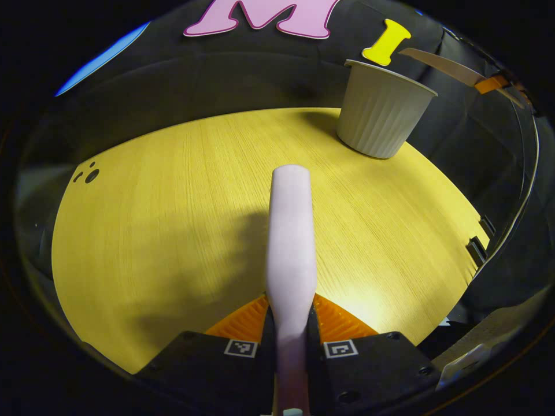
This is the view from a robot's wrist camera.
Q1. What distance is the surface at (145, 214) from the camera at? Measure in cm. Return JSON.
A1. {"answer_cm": 22.6}

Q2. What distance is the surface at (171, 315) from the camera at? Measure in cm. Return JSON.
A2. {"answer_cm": 14.9}

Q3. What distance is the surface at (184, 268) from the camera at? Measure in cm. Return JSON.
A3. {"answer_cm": 18.8}

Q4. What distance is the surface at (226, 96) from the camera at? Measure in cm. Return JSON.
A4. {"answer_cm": 34.6}

